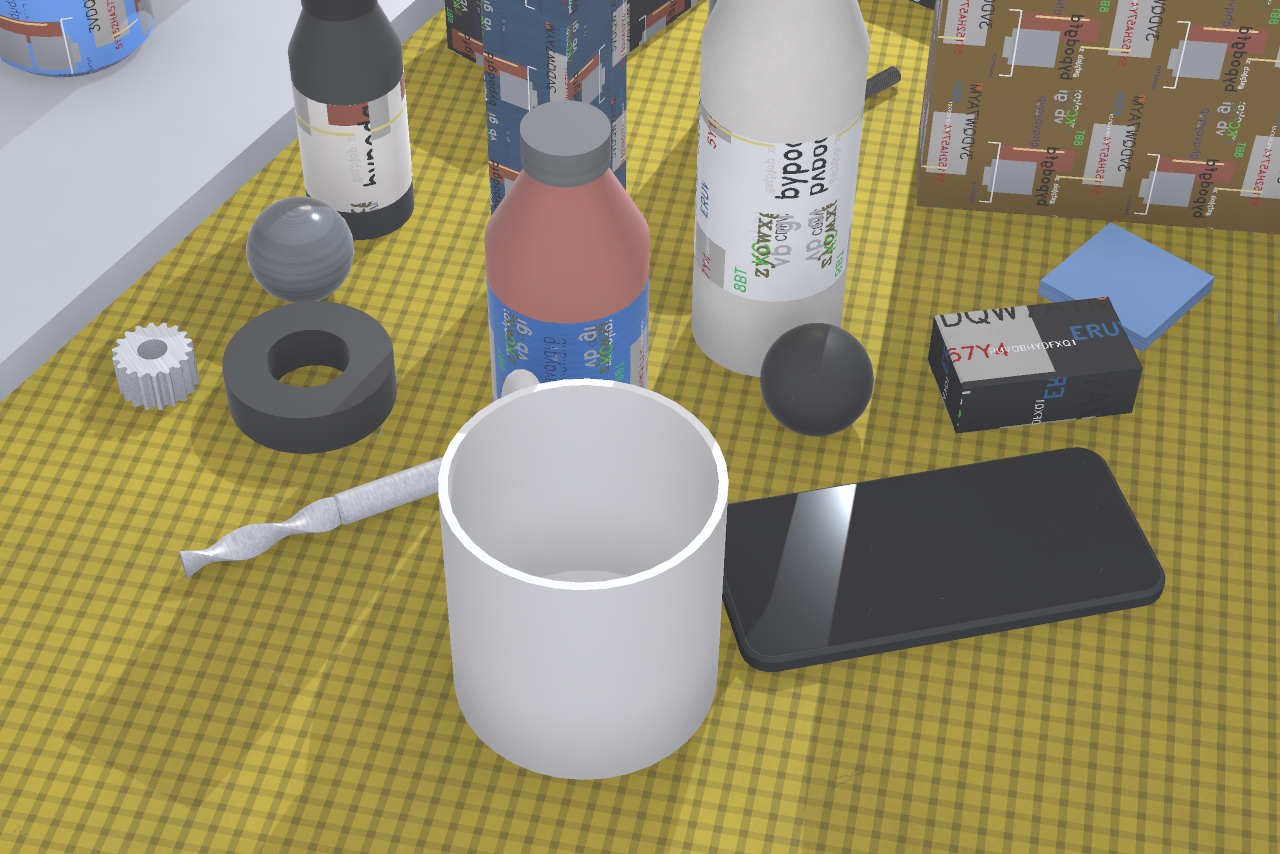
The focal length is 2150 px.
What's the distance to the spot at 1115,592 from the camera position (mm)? 755 millimetres
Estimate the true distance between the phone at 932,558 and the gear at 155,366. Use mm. 302 millimetres
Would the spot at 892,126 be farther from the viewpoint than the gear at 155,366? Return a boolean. True
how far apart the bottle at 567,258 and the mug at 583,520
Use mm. 94 millimetres
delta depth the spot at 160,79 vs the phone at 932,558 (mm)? 182 millimetres
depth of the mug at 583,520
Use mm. 746 millimetres
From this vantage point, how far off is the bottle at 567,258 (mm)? 715 millimetres
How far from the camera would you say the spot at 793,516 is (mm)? 779 millimetres
